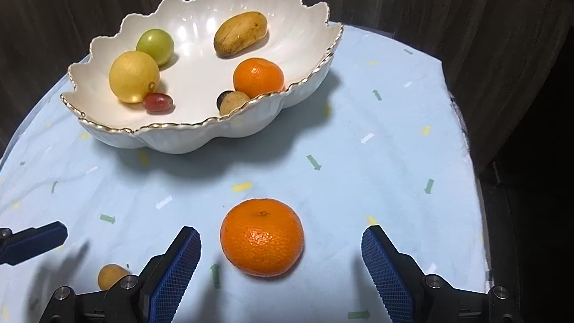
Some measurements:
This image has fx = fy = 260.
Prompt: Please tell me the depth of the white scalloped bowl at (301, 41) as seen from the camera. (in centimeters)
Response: 26.3 cm.

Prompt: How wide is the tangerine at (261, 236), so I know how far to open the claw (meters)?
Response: 0.046 m.

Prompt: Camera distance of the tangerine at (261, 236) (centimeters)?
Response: 12.6 cm.

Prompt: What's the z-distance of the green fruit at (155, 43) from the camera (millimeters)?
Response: 250 mm.

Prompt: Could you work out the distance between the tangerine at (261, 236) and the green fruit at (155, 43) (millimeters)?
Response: 253 mm.

